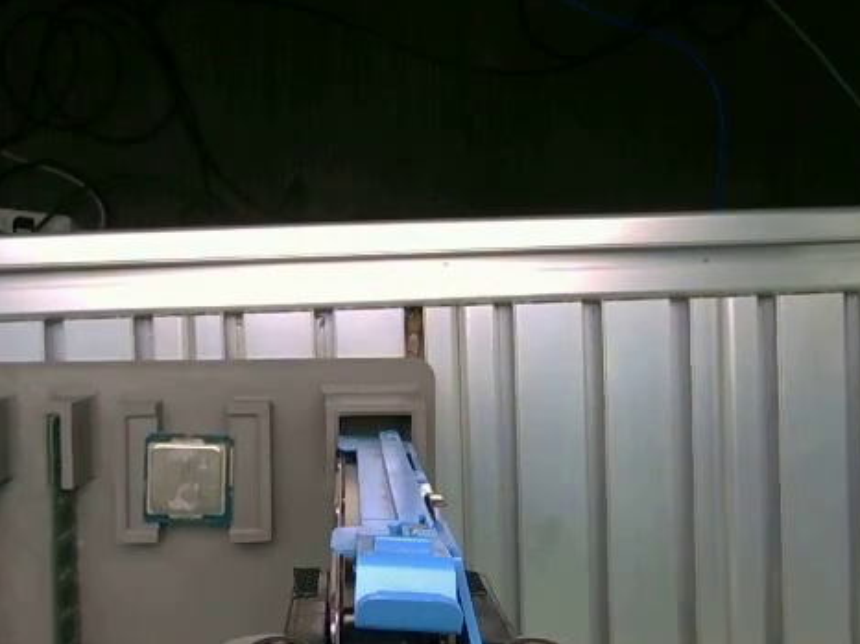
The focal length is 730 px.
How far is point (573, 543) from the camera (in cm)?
32.7
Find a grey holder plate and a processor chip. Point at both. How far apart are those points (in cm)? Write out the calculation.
Grey holder plate: pixel (4, 399), depth ≈ 30.8 cm
Processor chip: pixel (189, 478), depth ≈ 30.2 cm
Difference across the image ≈ 8.6 cm
Depth difference = 30.8 - 30.2 = 0.6 cm
Straight-line distance = sqrt(difference across the image^2 + depth difference^2) = sqrt(8.6^2 + 0.6^2) = 8.6 cm
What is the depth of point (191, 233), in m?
0.32
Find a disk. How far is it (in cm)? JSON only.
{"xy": [388, 500], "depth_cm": 18.8}
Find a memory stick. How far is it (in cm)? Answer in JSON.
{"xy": [61, 548], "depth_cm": 29.7}
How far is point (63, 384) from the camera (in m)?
0.31
